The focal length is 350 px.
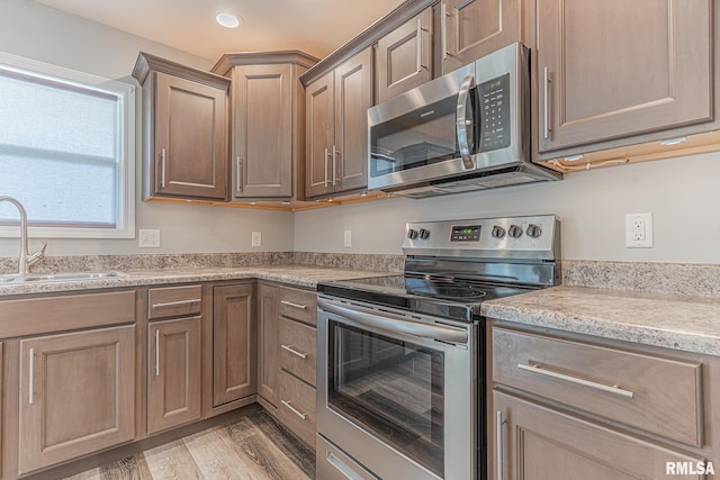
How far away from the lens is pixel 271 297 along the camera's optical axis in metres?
2.04

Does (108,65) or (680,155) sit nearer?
(680,155)

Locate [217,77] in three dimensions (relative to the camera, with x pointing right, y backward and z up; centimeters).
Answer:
(-96, -235, 110)

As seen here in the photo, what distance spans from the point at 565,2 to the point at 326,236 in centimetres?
192

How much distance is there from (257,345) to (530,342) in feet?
5.63

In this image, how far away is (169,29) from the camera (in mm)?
2270

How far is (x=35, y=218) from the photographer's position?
6.61 feet

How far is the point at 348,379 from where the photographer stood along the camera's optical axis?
4.84 feet

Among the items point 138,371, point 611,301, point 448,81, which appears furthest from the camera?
point 138,371

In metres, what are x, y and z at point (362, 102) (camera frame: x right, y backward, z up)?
(0.02, -1.91, 0.75)

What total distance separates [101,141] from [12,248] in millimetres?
801

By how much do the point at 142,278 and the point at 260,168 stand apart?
0.99m

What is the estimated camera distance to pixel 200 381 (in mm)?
1993

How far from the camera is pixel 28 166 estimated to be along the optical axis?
2.02 metres

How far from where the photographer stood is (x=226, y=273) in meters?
2.08

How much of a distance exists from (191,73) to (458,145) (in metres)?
1.86

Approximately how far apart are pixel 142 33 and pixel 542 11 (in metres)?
2.42

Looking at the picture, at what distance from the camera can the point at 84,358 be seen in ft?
5.44

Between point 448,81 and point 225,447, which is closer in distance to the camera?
point 448,81

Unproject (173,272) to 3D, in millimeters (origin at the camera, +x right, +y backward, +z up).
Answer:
(-1144, -2145, -200)

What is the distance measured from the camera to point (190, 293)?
1.96 meters

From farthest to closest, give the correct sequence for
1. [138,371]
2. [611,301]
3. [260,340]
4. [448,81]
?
[260,340]
[138,371]
[448,81]
[611,301]

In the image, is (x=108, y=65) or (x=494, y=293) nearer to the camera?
(x=494, y=293)
